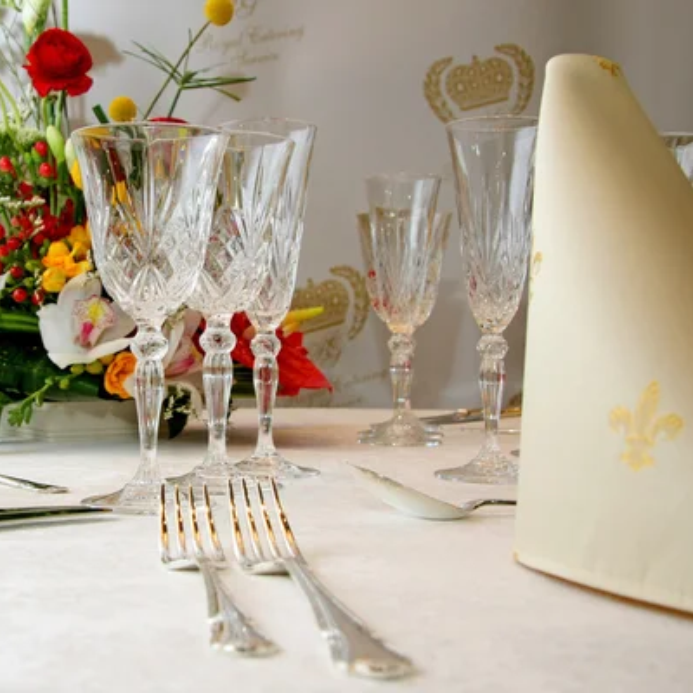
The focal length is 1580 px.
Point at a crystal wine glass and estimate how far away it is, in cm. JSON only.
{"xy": [148, 252], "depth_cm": 87.3}
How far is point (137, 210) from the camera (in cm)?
86.4
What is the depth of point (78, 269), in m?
1.134
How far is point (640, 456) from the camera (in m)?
0.650
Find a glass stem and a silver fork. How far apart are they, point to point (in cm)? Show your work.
Glass stem: at (149, 397), depth ≈ 88.1 cm
Silver fork: at (321, 600), depth ≈ 64.4 cm
Difference in the image plane ≈ 10.6 cm
Depth difference = 88.1 − 64.4 = 23.7 cm
Total distance = √(difference in the image plane² + depth difference²) = √(10.6² + 23.7²) = 26.0 cm
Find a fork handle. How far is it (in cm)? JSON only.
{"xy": [347, 631], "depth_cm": 61.1}
